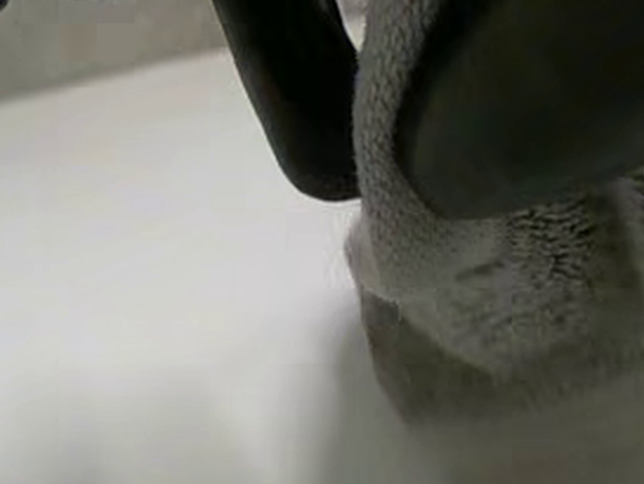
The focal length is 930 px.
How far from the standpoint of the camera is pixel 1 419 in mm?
380

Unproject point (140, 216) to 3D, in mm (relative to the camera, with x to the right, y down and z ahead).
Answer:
(-102, -14, 526)

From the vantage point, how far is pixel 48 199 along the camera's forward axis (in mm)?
557

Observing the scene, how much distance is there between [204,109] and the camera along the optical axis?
653mm

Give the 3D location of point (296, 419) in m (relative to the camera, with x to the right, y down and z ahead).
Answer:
(-0.010, 0.067, 0.351)

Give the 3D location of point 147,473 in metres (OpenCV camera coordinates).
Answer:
(-0.063, 0.084, 0.337)

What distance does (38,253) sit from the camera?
1.641 feet

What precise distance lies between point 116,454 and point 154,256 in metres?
0.152

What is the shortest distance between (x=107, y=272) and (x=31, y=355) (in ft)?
0.226

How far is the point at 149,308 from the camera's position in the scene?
0.439 metres

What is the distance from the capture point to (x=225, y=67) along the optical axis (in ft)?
2.382

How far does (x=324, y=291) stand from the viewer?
43.0cm

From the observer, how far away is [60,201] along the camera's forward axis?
552 mm

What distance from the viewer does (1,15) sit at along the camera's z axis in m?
0.692
